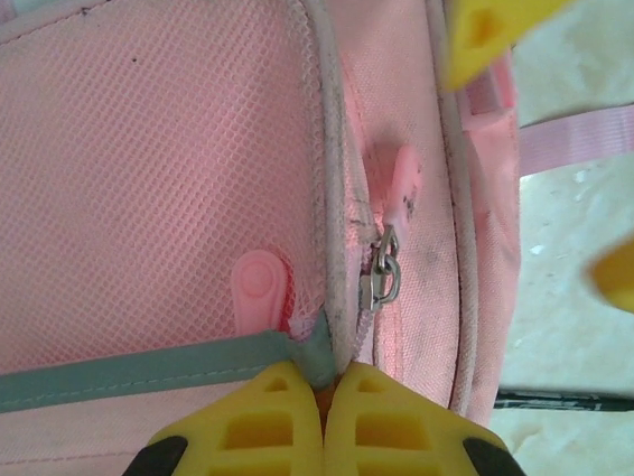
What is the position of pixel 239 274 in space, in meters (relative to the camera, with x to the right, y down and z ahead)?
(-0.018, 0.008, 0.102)

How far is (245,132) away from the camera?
104mm

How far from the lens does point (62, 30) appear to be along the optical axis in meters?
0.116

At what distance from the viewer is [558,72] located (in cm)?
23.4

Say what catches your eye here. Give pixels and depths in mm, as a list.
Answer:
- student bag (138,160): 112 mm

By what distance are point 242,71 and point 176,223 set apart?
41 mm

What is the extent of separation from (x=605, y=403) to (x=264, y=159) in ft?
0.907

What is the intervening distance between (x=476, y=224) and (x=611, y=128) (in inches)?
6.14

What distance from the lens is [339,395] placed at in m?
0.077

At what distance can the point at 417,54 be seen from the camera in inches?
5.36

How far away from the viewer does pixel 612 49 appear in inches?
9.27

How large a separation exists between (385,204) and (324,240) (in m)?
0.027

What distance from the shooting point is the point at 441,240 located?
13.5 centimetres

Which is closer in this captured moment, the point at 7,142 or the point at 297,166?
the point at 297,166

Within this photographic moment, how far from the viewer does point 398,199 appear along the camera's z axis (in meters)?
0.109

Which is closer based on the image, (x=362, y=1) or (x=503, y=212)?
(x=362, y=1)

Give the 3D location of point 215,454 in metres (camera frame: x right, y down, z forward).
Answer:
(-0.014, 0.030, 0.061)

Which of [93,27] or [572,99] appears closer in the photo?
[93,27]
